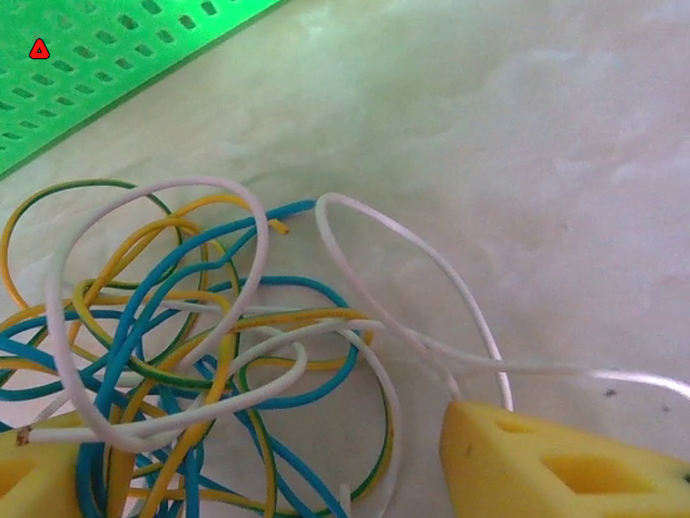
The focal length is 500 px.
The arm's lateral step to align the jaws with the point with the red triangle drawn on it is 2.4 inches left.
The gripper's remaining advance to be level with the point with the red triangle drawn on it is 2.4 inches.
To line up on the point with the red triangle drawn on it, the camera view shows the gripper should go up.
